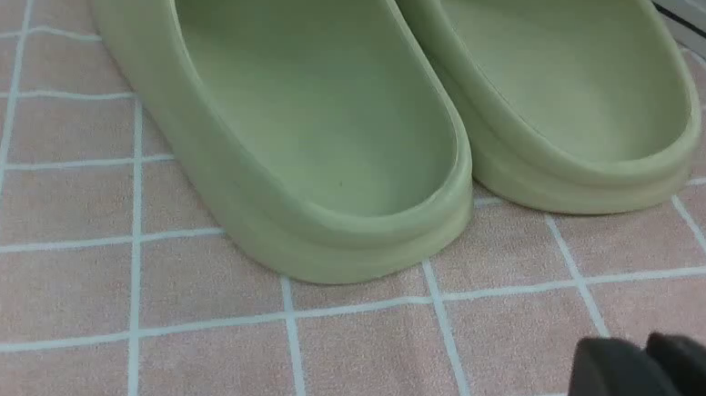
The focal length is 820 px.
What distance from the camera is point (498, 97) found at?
31.6 centimetres

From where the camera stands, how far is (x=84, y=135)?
35.8 centimetres

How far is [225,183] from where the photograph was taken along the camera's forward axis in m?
0.293

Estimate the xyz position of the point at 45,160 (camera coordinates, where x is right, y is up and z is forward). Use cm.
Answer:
(-13.1, 1.6, 34.7)

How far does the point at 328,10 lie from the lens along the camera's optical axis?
352 millimetres

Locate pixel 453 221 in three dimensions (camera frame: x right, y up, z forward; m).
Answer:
(0.037, -0.009, 0.308)

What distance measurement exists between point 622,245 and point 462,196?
7.2 centimetres

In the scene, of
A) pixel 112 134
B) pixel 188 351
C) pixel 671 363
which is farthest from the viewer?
pixel 112 134

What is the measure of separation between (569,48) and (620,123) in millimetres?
45

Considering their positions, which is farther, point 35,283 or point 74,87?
point 74,87

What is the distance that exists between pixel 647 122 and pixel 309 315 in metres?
0.176

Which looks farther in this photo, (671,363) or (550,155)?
(550,155)

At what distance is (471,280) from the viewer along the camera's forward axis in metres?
0.311

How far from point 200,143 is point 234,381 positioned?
85 millimetres

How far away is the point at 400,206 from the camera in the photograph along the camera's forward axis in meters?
0.314

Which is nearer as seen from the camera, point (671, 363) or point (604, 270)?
point (671, 363)

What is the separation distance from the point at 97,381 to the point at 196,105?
0.324ft

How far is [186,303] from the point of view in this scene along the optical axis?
0.296m

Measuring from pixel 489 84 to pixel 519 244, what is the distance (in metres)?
0.064

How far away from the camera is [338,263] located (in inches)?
11.52

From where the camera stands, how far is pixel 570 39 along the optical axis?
0.390m

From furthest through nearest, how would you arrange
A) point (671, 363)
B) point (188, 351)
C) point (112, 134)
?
point (112, 134) → point (188, 351) → point (671, 363)

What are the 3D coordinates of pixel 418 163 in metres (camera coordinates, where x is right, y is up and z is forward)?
(0.026, 0.013, 0.322)
